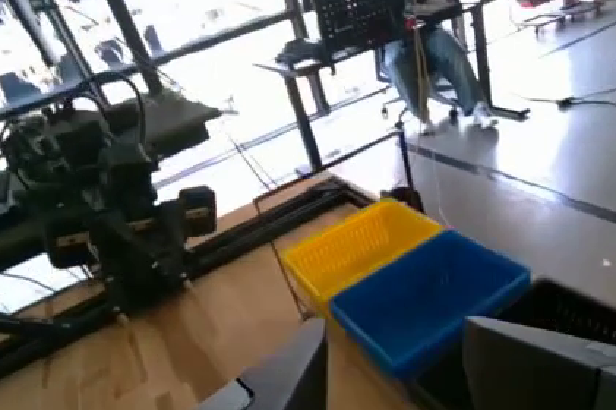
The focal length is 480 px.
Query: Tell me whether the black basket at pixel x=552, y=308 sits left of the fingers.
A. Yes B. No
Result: B.
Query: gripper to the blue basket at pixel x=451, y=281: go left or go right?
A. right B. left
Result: A.
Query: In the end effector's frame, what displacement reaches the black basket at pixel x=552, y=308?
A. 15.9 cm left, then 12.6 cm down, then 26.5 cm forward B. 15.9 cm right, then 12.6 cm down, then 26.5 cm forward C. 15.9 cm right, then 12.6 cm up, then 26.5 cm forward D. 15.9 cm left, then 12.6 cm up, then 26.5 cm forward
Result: B.
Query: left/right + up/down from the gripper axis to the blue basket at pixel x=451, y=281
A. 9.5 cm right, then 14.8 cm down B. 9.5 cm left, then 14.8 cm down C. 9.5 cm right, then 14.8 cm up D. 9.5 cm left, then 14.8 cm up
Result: A.
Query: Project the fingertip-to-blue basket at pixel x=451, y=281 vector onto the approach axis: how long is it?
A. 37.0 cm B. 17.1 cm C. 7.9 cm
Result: A.
